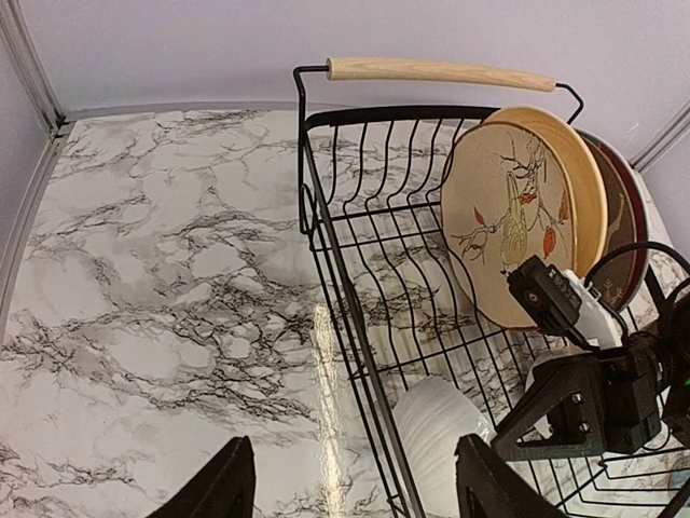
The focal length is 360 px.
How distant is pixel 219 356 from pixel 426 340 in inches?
8.35

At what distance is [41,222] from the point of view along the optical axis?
1.134 feet

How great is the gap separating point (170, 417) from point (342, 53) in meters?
0.485

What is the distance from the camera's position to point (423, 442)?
0.716ft

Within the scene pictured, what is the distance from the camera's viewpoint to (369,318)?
37.5cm

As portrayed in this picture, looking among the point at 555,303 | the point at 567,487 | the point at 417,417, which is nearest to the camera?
the point at 555,303

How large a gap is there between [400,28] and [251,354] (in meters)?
0.438

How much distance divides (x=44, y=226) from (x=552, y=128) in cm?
56.5

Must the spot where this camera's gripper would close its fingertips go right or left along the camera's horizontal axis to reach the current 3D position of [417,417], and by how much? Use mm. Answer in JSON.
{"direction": "right", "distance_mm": 43}

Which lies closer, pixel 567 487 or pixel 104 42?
pixel 567 487

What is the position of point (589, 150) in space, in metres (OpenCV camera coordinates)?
(0.203, -0.099, 0.256)

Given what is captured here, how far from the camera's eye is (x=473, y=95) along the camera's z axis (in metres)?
0.520

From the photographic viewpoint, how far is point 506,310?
0.333m

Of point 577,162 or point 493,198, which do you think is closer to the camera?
point 577,162

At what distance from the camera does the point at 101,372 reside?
0.969 ft

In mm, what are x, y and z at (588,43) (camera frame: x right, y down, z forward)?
(365, -344, 409)

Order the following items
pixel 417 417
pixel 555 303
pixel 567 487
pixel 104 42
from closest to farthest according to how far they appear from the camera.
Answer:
pixel 555 303 → pixel 417 417 → pixel 567 487 → pixel 104 42

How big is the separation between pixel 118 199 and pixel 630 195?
54.0 cm

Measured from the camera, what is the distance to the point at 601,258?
23.9 cm

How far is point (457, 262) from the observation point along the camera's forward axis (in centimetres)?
40.6

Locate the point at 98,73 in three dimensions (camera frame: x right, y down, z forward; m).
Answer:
(-0.378, -0.287, 0.399)

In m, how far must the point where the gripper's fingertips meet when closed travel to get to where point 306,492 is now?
0.251

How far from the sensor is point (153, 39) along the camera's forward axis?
0.375 meters

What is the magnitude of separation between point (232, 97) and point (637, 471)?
2.612ft

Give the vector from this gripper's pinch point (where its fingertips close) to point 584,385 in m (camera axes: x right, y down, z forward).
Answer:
(0.146, 0.022, 0.096)

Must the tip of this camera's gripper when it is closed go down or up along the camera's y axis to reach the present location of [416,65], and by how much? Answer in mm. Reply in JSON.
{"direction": "up", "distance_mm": 215}
